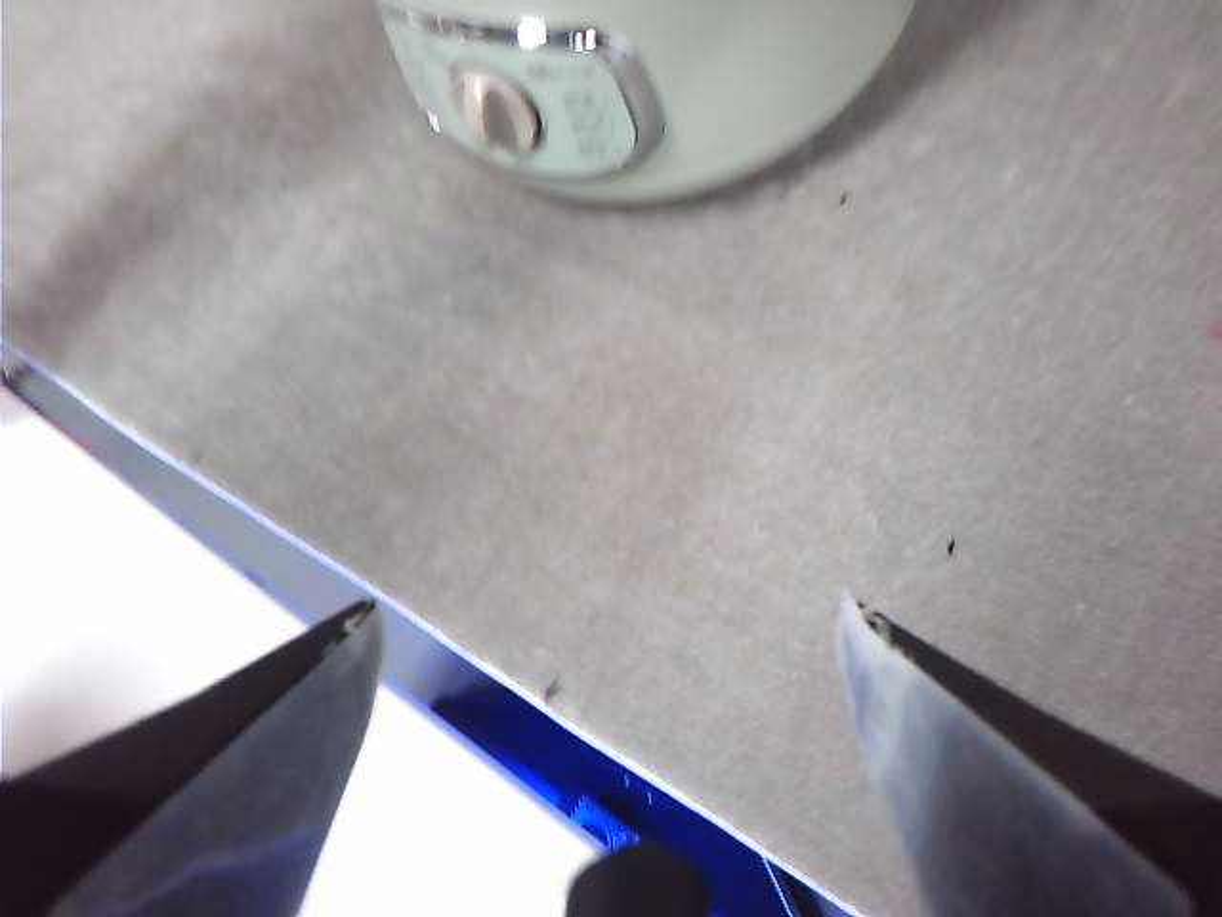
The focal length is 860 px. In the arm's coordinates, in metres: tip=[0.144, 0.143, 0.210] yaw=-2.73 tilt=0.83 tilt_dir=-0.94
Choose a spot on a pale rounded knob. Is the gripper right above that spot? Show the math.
Pale rounded knob: pixel (493, 106)
Where the gripper would land: (745, 757)
Offset right in the image: about -0.075 m
Offset up in the image: about 0.225 m
Image right, in the arm's axes = (cos(yaw), sin(yaw)) = (cos(-2.73), sin(-2.73)) = (-0.916, -0.400)
Image up, in the arm's axes = (-sin(yaw), cos(yaw)) = (0.400, -0.916)
Move = offset right * image right + offset up * image up = -0.075 * (-0.916, -0.400) + 0.225 * (0.400, -0.916) = (0.159, -0.176) m
New position = tip + move = (0.144, 0.143) + (0.159, -0.176) = (0.303, -0.033) m
Length of the move = sqrt(0.159^2 + (-0.176)^2) = 0.237 m
Lined up (within 0.02 m)? 0.237 >= 0.02, so no
